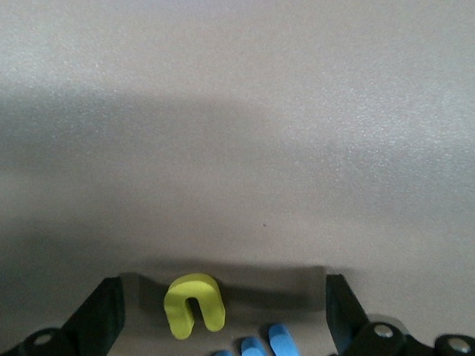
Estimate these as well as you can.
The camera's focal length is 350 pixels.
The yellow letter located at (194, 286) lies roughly twenty-three millimetres from the fingertips.
